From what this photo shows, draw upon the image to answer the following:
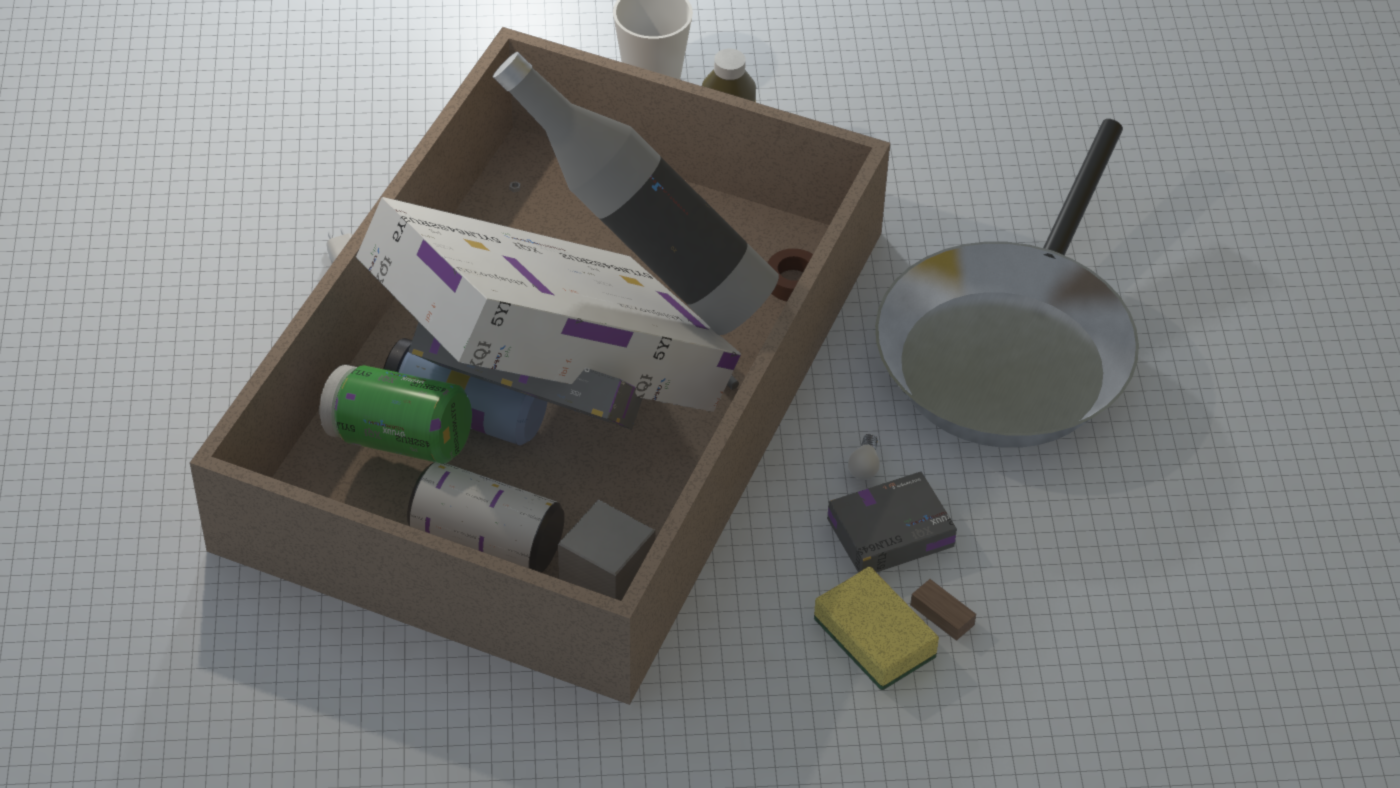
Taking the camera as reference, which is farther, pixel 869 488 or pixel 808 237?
pixel 808 237

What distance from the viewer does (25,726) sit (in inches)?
87.20

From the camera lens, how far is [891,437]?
7.998 ft

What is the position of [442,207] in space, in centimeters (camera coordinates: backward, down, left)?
(-257.8, -17.8, 24.5)

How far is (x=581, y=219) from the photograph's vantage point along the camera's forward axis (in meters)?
2.609

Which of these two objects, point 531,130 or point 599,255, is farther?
point 531,130

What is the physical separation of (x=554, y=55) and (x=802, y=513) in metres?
0.534

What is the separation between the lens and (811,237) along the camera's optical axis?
102.31 inches

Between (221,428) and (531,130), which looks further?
(531,130)

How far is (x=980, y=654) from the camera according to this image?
2.281m

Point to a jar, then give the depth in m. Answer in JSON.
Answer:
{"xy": [396, 412], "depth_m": 2.302}

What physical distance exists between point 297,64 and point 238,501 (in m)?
0.651

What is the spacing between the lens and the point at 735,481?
235.0cm

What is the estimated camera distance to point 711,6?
2.823m

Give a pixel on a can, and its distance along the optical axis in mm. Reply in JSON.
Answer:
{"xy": [486, 515], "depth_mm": 2288}

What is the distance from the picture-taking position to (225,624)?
2.287 meters

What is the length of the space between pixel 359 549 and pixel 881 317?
545 mm

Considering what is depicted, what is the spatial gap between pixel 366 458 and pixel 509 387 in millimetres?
164

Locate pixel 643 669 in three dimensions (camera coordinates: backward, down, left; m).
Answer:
(-2.246, 0.229, 0.047)
